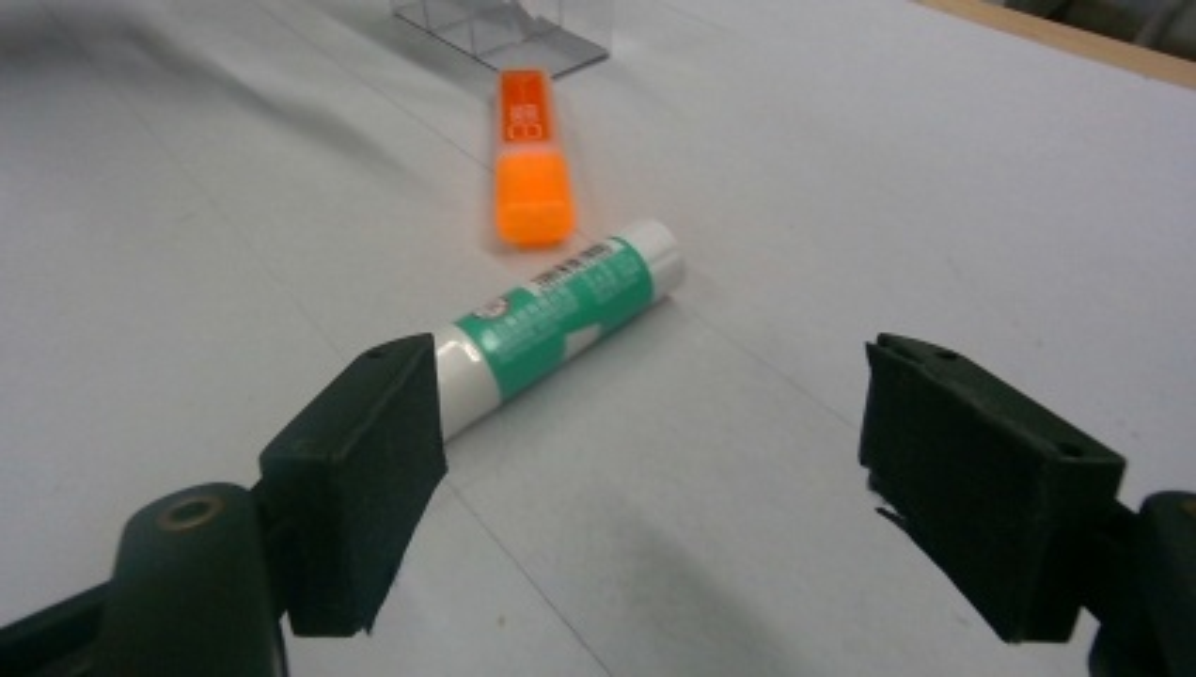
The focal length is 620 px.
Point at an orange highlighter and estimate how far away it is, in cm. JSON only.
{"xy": [534, 198], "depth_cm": 20.5}
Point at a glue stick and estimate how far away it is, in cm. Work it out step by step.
Pixel: (503, 345)
Opposite edges: (525, 285), (571, 356)
Size in the image = sqrt((571 - 525)**2 + (356 - 285)**2) = 85 px
Real size ~ 2.3 cm
Distance from the camera = focal length * real size / size in the image = 620 * 2.3 / 85 = 16.8 cm
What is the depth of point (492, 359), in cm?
15.8
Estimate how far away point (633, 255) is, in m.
0.18
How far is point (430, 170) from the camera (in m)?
0.25
